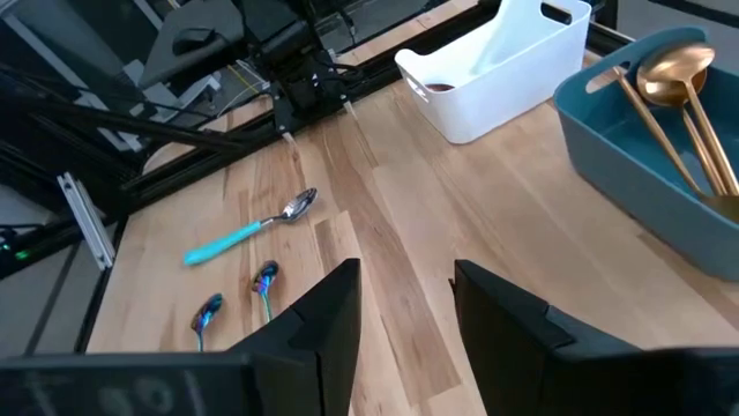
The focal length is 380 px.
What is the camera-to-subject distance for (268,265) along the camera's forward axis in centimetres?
41.9

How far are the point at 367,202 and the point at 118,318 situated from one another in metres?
0.348

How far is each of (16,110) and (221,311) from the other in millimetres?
387

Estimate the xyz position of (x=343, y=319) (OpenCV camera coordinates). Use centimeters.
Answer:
(-0.7, 2.3, 7.6)

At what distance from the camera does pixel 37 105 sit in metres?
0.485

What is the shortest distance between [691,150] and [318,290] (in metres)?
0.385

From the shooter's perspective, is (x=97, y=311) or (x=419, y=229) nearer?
(x=419, y=229)

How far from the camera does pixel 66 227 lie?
0.649 metres

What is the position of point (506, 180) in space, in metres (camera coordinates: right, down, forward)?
(0.135, -0.027, 0.390)

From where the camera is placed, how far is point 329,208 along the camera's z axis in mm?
461

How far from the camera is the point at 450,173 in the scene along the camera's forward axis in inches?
16.70

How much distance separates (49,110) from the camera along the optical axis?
49.1 cm

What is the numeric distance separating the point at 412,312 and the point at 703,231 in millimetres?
215

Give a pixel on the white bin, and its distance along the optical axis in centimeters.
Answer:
(497, 69), 38.6 centimeters

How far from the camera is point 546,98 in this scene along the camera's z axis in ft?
1.449

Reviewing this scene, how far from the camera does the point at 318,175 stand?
513 mm

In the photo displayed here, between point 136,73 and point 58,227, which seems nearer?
point 58,227

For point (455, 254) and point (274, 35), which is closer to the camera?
point (455, 254)
